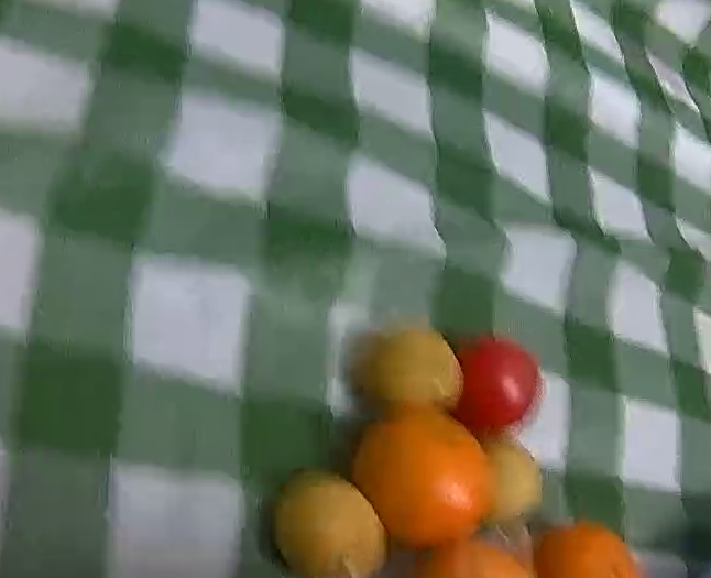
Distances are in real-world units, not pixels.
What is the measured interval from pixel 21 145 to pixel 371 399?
12.1cm

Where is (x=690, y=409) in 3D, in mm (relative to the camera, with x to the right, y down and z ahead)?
(138, 46, 314)

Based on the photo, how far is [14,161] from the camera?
200 millimetres

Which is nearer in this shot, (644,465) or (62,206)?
(62,206)

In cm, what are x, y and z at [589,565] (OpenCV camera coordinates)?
(6.9, 8.0, 22.3)

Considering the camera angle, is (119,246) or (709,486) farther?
(709,486)

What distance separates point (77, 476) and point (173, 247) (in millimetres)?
69

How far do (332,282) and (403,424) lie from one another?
5.1 centimetres

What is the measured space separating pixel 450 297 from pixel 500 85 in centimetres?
12.0

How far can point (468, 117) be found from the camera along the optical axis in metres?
0.32

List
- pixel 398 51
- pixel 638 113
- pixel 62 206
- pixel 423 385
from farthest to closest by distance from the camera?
pixel 638 113 → pixel 398 51 → pixel 423 385 → pixel 62 206

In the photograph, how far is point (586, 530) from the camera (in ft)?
0.76

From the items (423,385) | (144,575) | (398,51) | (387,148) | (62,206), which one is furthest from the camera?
(398,51)

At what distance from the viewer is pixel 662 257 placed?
344mm

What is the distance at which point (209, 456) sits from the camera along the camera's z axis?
19.9 centimetres

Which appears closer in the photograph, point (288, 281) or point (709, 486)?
point (288, 281)

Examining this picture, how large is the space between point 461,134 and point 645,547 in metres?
0.17

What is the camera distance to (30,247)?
193 mm

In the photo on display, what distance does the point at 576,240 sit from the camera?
0.31m

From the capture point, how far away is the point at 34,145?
0.671 feet

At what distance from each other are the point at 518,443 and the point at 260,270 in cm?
10.2

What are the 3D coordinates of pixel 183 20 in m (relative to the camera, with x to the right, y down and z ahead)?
(-0.057, -0.091, 0.259)

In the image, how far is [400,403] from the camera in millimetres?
223
